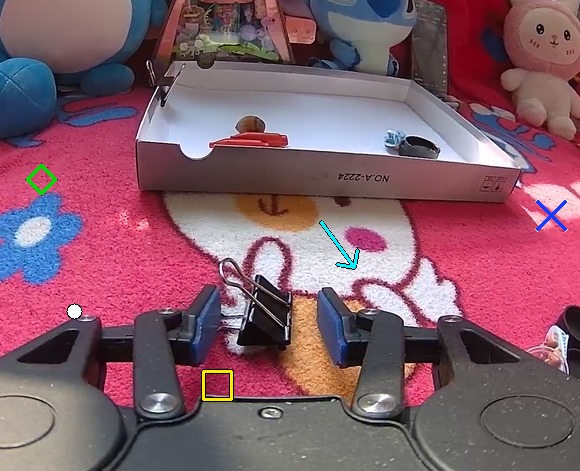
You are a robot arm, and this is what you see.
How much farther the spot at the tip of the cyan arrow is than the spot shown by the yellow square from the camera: 6.4cm.
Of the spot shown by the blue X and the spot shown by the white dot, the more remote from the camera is the spot shown by the blue X.
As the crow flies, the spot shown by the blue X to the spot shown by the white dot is 37.3cm.
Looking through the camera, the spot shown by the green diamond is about 21.7cm away.
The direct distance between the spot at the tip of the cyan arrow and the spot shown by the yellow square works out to 9.9cm.
